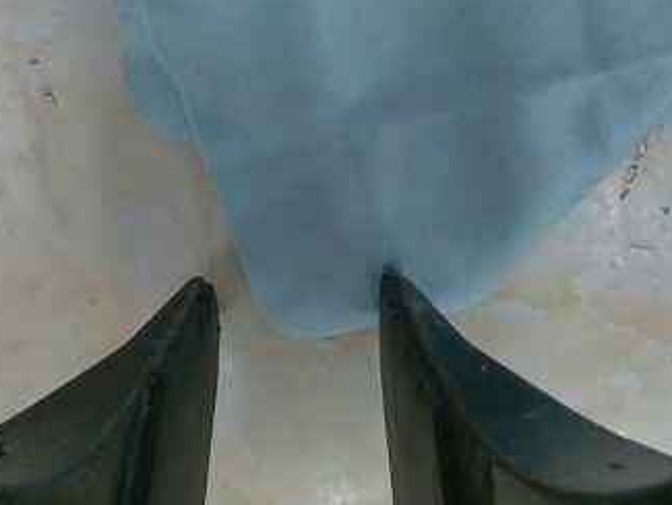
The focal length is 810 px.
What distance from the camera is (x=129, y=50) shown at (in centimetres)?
13.4

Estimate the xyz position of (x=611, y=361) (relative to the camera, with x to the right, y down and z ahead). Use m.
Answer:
(0.053, 0.021, 0.161)

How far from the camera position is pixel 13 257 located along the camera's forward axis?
14.8 centimetres

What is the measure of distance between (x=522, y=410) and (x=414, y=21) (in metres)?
0.07

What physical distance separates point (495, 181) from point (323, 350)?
0.05 m

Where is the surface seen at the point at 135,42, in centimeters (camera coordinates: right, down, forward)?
(-3.4, -3.6, 13.4)

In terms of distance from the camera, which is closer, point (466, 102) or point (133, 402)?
point (133, 402)

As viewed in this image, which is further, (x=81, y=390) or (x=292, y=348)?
(x=292, y=348)

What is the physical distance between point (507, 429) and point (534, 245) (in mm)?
70

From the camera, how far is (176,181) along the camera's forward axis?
5.66 inches

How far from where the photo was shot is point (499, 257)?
146 mm

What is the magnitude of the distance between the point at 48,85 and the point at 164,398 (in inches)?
2.78

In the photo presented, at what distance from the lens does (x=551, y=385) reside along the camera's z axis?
0.16 meters

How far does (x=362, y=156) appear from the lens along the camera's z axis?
0.14m

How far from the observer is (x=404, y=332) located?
0.386ft

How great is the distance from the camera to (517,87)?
0.426 feet

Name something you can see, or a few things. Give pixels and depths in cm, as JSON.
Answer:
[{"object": "blue cloth", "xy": [449, 67], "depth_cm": 13.1}]

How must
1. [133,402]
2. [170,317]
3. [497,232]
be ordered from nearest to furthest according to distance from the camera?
[133,402] → [170,317] → [497,232]
